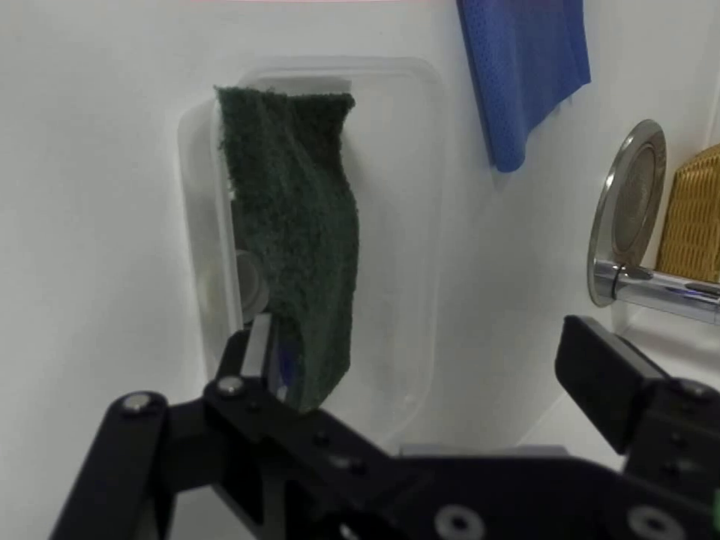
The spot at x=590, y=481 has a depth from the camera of 9.6 centimetres.
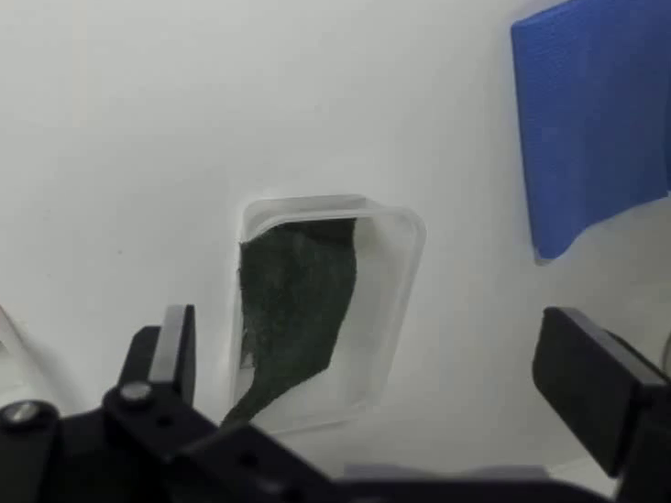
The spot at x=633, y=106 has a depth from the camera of 46.7 centimetres.
